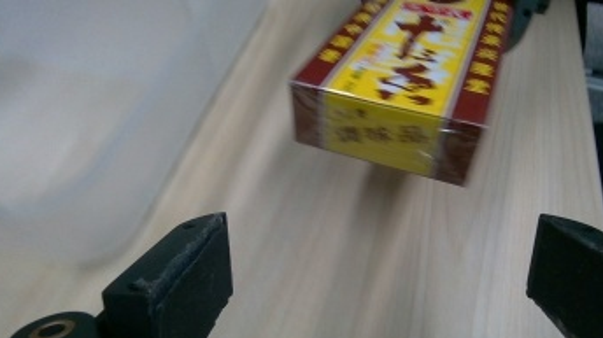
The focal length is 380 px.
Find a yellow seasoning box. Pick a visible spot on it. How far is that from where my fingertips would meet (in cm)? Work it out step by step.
Where the fingertips would meet: pixel (379, 235), depth ≈ 11.4 cm
Yellow seasoning box: pixel (391, 86), depth ≈ 12.4 cm
Forward = object depth - fingertip depth = 12.4 - 11.4 = 1.0 cm
Right of the fingertips ≈ 0.5 cm
Down from the fingertips ≈ -4.8 cm
Distance = √(forward² + right² + down²) = √(1.0² + 0.5² + (-4.8)²) = 4.9 cm
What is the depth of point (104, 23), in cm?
23.7
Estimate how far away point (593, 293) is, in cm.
7.5
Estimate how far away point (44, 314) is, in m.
0.141
